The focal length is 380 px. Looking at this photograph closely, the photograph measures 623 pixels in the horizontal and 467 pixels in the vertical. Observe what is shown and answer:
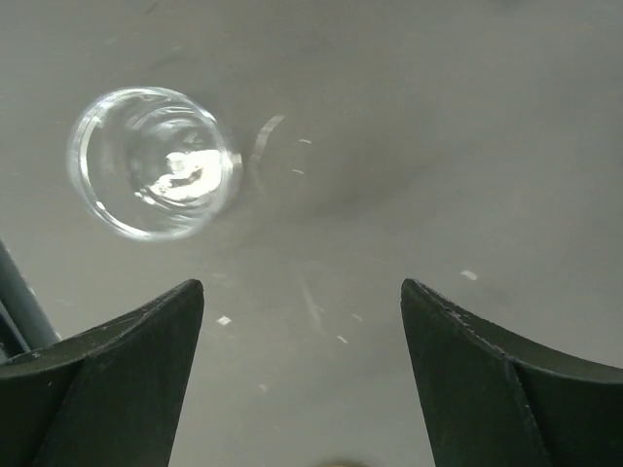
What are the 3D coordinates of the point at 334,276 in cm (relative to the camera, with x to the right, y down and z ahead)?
(1.7, 2.9, 27.7)

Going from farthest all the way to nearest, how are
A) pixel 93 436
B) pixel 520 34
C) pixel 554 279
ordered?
pixel 554 279 → pixel 520 34 → pixel 93 436

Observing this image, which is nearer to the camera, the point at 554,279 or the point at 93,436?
the point at 93,436

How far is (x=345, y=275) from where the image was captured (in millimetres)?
277

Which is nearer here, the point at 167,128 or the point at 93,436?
the point at 93,436

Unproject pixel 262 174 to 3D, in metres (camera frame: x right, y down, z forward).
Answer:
(-0.034, -0.043, 0.262)

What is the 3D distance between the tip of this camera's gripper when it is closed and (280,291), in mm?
132

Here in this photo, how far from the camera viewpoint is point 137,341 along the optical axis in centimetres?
9.2

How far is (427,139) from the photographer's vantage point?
26.1 centimetres

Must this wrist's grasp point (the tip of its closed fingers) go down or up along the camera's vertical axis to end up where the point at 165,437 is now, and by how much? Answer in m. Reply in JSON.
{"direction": "down", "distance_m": 0.039}

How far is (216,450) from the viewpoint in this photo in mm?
301

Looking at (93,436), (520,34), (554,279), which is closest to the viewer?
(93,436)

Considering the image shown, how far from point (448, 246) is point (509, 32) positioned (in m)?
0.148

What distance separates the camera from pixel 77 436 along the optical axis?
69mm

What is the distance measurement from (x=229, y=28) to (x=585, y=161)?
26.1cm

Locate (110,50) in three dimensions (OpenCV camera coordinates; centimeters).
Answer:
(-13.0, -12.1, 24.4)

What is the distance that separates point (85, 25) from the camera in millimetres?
240

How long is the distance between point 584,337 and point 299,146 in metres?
0.263

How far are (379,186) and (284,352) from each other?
14.1 cm

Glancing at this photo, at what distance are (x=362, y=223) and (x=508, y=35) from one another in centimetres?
15.7

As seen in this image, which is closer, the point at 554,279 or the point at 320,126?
the point at 320,126

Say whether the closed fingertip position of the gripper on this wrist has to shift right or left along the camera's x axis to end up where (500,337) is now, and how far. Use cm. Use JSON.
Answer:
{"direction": "right", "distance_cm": 5.0}

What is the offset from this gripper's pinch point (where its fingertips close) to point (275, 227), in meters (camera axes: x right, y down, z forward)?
(-0.021, -0.027, 0.120)

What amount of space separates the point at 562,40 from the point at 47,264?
38.6 centimetres

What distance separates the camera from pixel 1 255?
267 millimetres

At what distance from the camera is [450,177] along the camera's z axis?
0.873ft

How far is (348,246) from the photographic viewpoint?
0.897ft
